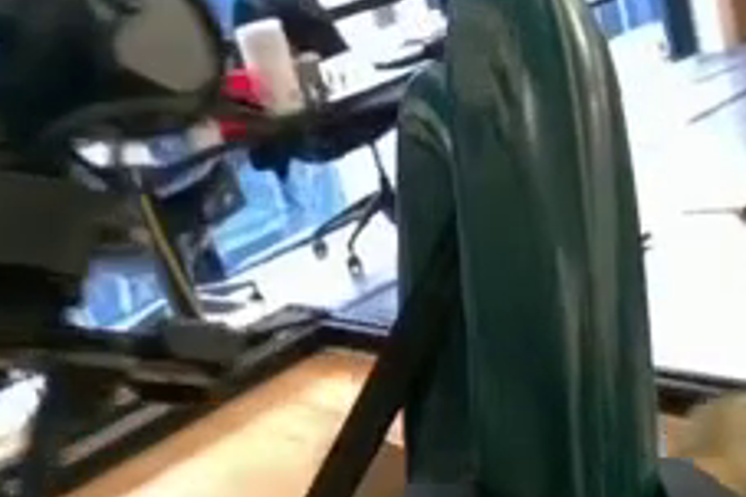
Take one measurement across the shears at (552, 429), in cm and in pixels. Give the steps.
Actual size ≈ 1.6 cm
Endpoints: (473, 435), (657, 422)
Apparent size = √((657 - 473)² + (435 - 422)²) = 184 px
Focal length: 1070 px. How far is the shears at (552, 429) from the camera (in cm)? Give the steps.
Depth = focal length × actual size / apparent size = 1070 × 1.6 / 184 = 9.3 cm
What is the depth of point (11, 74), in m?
0.40
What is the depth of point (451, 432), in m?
0.11
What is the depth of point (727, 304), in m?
2.81
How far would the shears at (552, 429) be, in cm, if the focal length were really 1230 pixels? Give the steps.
Depth = focal length × actual size / apparent size = 1230 × 1.6 / 184 = 10.7 cm
